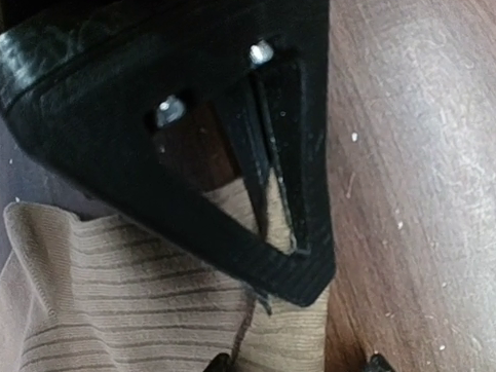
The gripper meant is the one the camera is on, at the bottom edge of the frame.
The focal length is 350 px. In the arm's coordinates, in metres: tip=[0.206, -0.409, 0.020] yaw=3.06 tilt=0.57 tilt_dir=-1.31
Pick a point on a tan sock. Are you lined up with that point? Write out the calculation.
Tan sock: pixel (105, 314)
Where the gripper would land: (300, 369)
Gap right in the picture ~ -0.074 m
Gap up in the picture ~ 0.009 m
Picture right, in the arm's axes = (cos(yaw), sin(yaw)) = (cos(3.06), sin(3.06)) = (-0.997, 0.082)
Picture up, in the arm's axes = (-sin(yaw), cos(yaw)) = (-0.082, -0.997)
Move = gap right * picture right + gap up * picture up = -0.074 * (-0.997, 0.082) + 0.009 * (-0.082, -0.997) = (0.073, -0.015) m
Target = tip + move = (0.206, -0.409) + (0.073, -0.015) = (0.279, -0.424) m
Distance to move = sqrt(0.073**2 + (-0.015)**2) = 0.075 m
Lined up (within 0.02 m)? 0.075 >= 0.02, so no
